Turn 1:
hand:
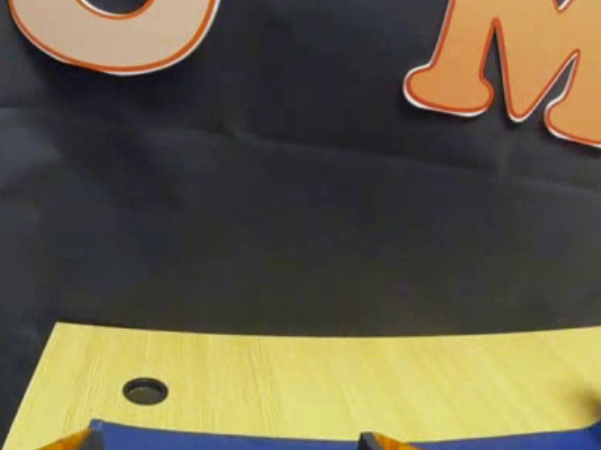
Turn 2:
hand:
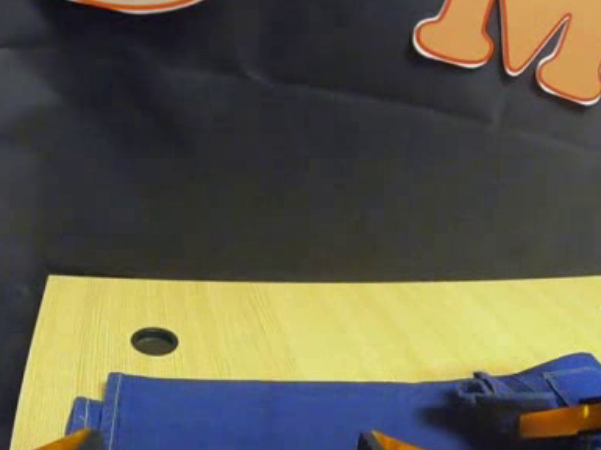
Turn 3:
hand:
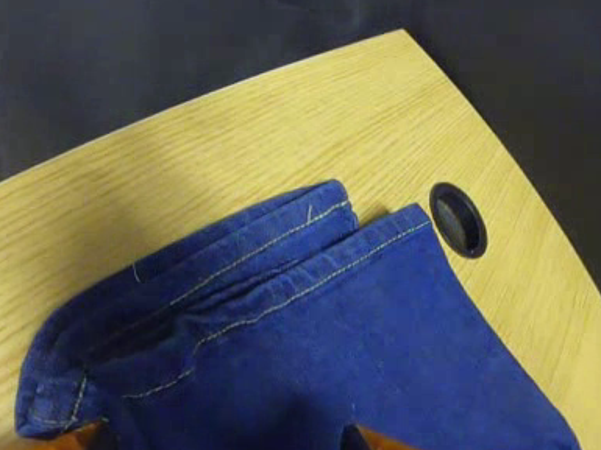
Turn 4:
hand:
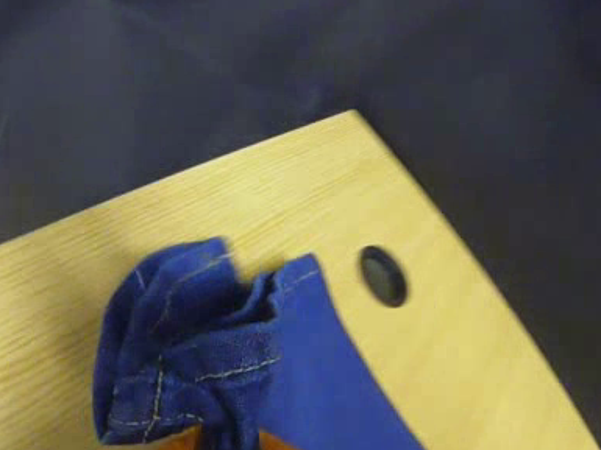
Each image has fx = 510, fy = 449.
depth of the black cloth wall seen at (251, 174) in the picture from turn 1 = 0.585 m
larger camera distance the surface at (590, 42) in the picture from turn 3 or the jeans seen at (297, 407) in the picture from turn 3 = the surface at (590, 42) in the picture from turn 3
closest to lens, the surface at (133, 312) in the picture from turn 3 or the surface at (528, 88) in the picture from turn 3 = the surface at (133, 312) in the picture from turn 3
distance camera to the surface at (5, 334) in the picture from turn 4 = 0.148 m
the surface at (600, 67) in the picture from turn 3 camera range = 0.339 m
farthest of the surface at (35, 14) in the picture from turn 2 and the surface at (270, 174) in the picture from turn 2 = the surface at (270, 174) in the picture from turn 2
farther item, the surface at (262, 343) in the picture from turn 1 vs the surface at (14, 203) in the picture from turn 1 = the surface at (262, 343) in the picture from turn 1
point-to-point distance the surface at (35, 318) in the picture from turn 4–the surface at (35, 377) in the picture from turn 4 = 0.025 m
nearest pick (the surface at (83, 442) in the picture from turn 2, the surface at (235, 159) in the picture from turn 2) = the surface at (83, 442) in the picture from turn 2
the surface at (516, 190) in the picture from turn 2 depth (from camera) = 0.763 m
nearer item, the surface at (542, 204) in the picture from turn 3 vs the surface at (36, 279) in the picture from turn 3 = the surface at (36, 279) in the picture from turn 3
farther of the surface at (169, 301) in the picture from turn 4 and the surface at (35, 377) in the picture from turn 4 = the surface at (169, 301) in the picture from turn 4
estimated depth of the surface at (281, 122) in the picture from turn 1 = 0.562 m
